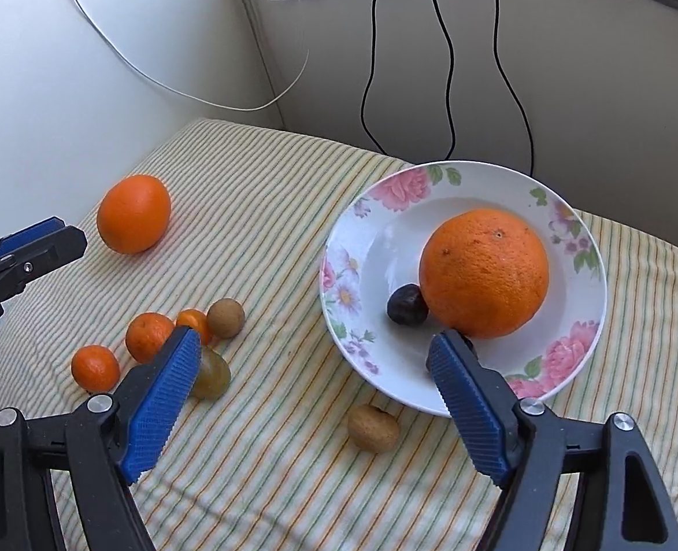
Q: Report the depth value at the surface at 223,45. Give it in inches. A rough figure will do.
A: 16 inches, roughly.
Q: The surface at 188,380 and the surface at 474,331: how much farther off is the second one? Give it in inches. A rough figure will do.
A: By about 3 inches.
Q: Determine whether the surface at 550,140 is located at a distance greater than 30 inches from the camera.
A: No
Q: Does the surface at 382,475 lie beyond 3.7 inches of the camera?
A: Yes
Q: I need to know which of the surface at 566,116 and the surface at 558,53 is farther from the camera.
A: The surface at 566,116 is the farther one.
